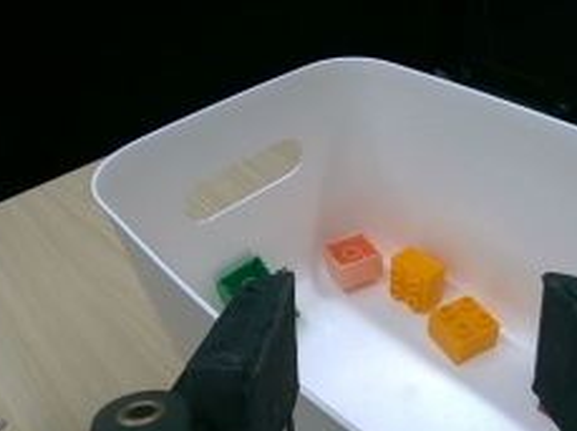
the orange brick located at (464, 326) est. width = 37mm
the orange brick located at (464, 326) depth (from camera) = 330mm
